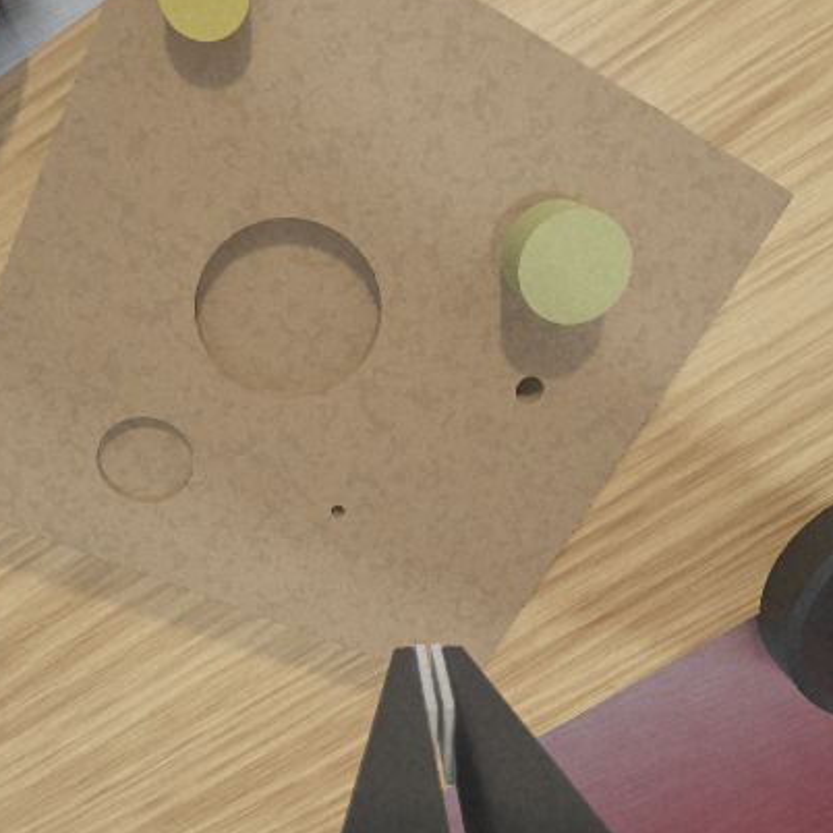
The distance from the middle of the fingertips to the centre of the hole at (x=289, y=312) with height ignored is 2.5 centimetres.
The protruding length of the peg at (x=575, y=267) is 1.6 centimetres.
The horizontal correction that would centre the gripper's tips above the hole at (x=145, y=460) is 6.0 centimetres.
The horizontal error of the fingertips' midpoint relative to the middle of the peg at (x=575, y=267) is 6.2 centimetres.
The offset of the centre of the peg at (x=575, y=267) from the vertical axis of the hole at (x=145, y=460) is 12.1 centimetres.
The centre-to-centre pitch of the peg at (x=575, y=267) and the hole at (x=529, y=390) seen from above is 3.7 centimetres.
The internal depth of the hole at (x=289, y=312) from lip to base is 0.7 centimetres.
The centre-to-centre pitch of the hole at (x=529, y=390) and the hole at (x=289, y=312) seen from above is 6.9 centimetres.
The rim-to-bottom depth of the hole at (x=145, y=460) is 0.4 centimetres.
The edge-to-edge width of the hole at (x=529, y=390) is 0.8 centimetres.
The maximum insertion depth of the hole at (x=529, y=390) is 1.0 centimetres.
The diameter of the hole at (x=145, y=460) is 2.6 centimetres.
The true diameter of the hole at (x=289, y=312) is 4.8 centimetres.
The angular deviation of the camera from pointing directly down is 24°.
